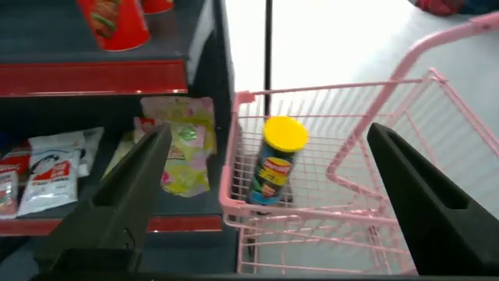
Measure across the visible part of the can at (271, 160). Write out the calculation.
True span ~ 5.6 cm
Opposite edges: (257, 157), (292, 165)
Span in pixels = sqrt((292 - 257)**2 + (165 - 157)**2) = 36 px
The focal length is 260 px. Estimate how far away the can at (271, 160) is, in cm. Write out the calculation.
Depth = focal length * true span / span in pixels = 260 * 5.6 / 36 = 40.4 cm
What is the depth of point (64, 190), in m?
0.656
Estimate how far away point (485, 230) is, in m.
0.069
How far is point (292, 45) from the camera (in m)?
2.279
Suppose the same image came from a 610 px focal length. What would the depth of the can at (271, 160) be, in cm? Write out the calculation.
Depth = focal length * true span / span in pixels = 610 * 5.6 / 36 = 94.9 cm
